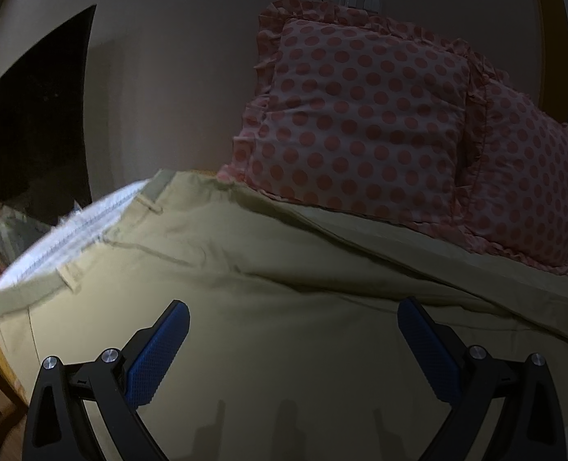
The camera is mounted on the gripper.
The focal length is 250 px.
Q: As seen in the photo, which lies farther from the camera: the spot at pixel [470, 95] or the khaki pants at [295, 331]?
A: spot at pixel [470, 95]
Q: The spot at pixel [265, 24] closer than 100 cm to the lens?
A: Yep.
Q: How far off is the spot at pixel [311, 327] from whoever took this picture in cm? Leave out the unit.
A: 21
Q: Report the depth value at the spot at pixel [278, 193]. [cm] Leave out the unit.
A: 47
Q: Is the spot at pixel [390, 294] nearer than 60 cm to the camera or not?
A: Yep.
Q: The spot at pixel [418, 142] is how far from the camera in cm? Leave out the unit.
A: 40
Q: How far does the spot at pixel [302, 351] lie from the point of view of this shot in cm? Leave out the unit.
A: 19
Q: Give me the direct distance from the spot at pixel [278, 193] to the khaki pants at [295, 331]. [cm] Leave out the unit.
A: 31
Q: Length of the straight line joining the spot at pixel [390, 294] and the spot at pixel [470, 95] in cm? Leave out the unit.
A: 49
